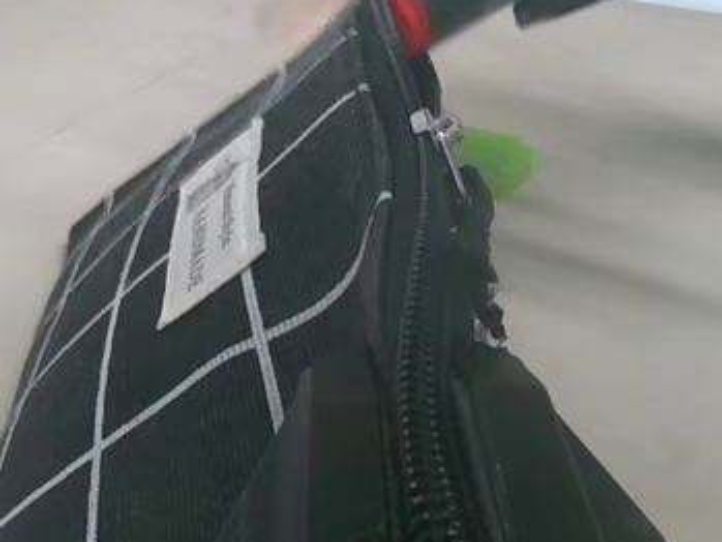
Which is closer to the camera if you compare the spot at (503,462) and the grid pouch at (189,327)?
The spot at (503,462).

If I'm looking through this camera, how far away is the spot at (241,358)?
13.1 centimetres.

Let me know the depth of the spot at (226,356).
13.4 centimetres.

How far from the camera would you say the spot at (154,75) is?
45.9 centimetres.

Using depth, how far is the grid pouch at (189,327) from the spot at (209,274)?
1.3 centimetres.

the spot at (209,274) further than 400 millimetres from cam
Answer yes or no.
No.

